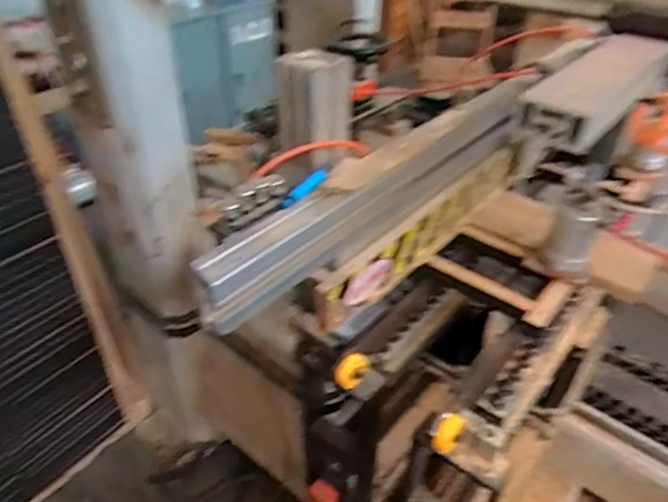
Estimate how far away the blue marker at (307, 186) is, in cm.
58.5
